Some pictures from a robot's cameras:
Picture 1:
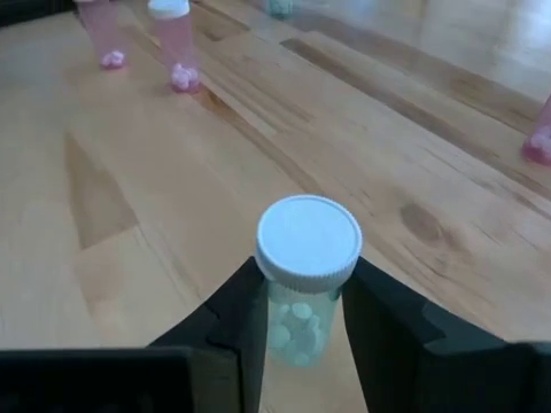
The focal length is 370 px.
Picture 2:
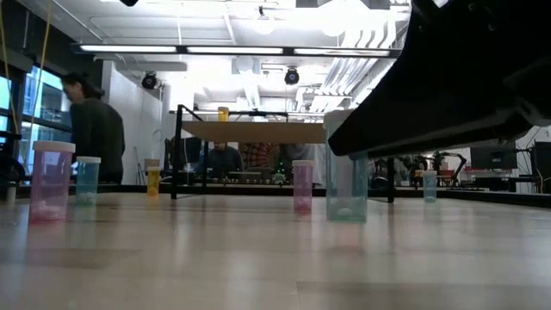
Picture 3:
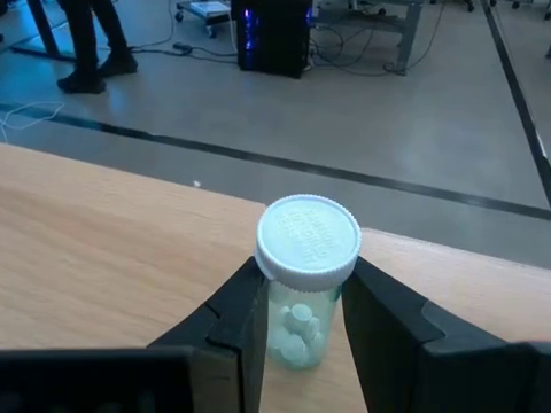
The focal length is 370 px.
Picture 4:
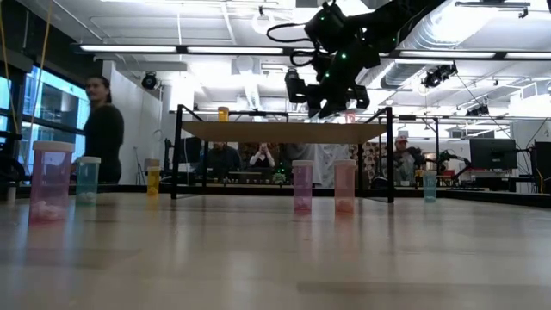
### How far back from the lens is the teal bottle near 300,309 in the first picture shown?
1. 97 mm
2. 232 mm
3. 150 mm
1

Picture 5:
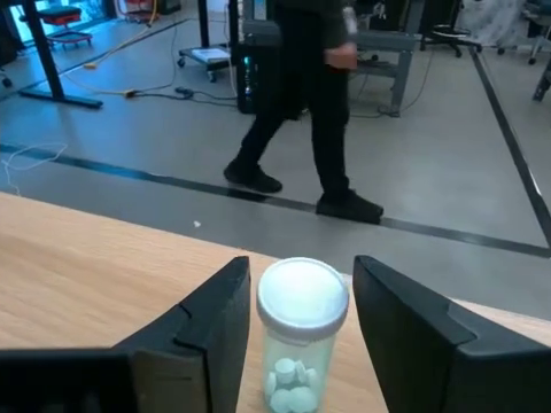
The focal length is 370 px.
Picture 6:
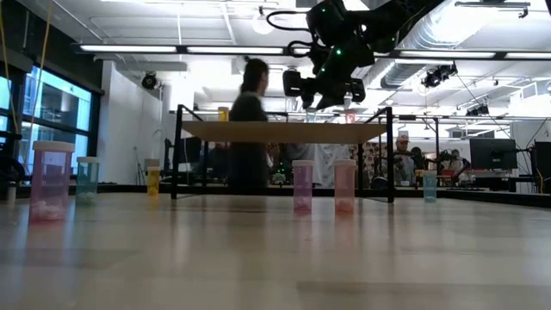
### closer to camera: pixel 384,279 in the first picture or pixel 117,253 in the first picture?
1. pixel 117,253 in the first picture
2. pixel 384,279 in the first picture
2

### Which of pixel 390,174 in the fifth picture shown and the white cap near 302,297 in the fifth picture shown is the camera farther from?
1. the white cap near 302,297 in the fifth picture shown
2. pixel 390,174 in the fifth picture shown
2

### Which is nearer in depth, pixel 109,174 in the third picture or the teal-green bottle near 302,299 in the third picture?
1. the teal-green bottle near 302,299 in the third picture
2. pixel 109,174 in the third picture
1

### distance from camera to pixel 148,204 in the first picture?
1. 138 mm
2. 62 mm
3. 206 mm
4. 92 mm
3

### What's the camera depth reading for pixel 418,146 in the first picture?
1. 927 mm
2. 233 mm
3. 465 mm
2

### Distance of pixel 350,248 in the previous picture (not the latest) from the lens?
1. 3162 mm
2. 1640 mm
2

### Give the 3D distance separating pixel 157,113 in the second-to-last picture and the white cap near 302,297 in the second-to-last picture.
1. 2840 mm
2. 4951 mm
1

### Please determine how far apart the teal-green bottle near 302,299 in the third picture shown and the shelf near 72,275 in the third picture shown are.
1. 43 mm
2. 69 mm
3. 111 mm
3

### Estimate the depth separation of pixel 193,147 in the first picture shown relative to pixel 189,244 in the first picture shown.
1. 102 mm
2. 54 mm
2

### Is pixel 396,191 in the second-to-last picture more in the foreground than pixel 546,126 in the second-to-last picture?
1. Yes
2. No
1

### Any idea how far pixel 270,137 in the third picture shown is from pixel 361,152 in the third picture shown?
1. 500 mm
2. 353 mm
1

